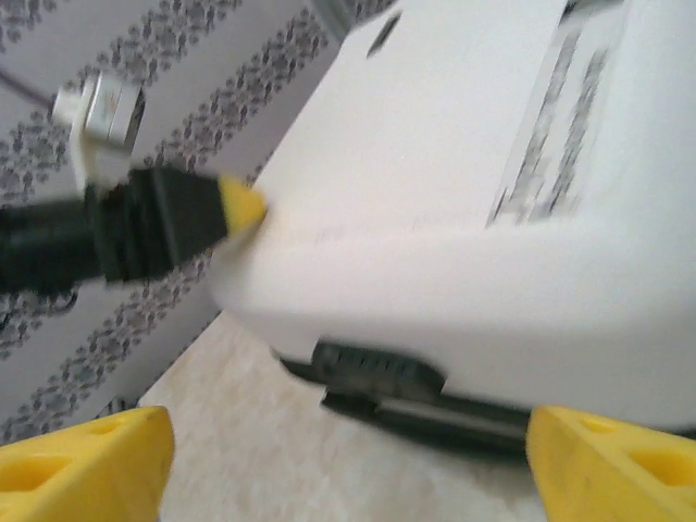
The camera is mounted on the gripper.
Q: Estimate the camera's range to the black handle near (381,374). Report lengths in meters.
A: 0.209 meters
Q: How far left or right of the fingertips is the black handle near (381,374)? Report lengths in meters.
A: Right 0.016 meters
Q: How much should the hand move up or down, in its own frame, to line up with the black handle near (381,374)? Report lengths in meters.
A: Down 0.067 meters
